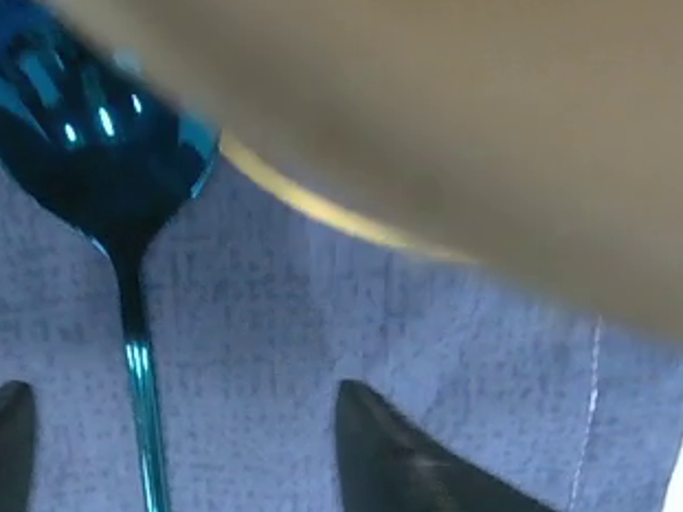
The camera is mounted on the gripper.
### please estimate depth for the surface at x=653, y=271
It's roughly 17.2 centimeters from the lens.

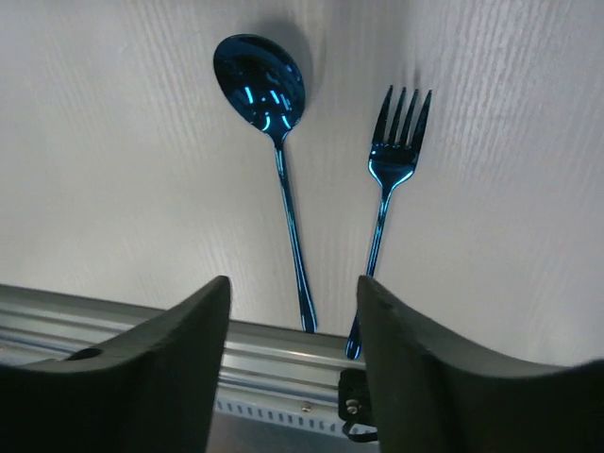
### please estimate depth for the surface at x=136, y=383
It's roughly 6.1 centimeters from the lens.

